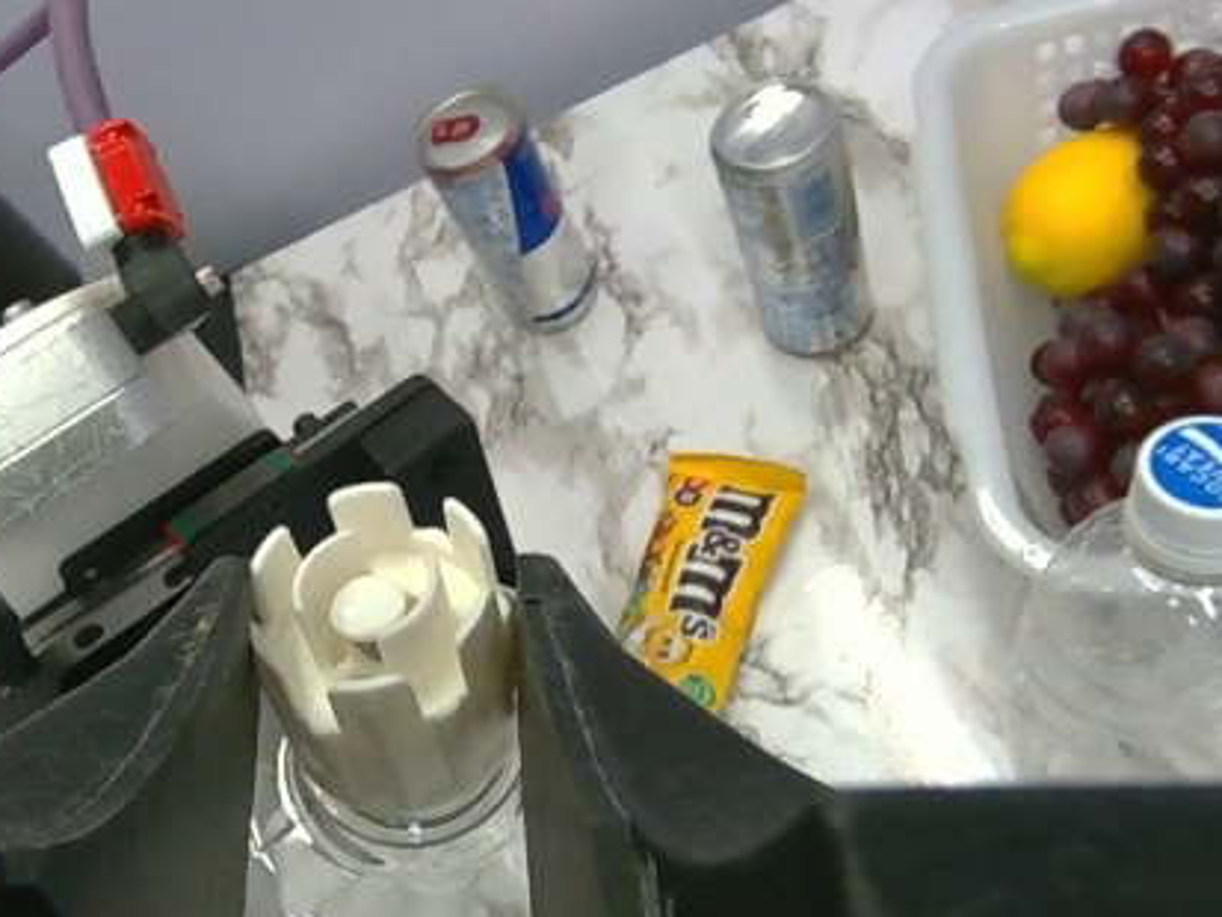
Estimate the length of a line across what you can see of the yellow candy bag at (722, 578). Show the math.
True span ≈ 5.4 cm
Edge pixels: (645, 553), (766, 593)
Span in the image = √((766 − 645)² + (593 − 553)²) = 127 px
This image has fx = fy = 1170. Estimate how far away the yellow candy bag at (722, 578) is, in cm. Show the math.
Depth = focal length × true span ÷ span in the image = 1170 × 5.4 ÷ 127 = 49.7 cm
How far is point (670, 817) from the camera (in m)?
0.07
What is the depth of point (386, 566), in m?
0.14
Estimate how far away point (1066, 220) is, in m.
0.47
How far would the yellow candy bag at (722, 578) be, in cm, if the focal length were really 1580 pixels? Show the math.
Depth = focal length × true span ÷ span in the image = 1580 × 5.4 ÷ 127 = 67.2 cm
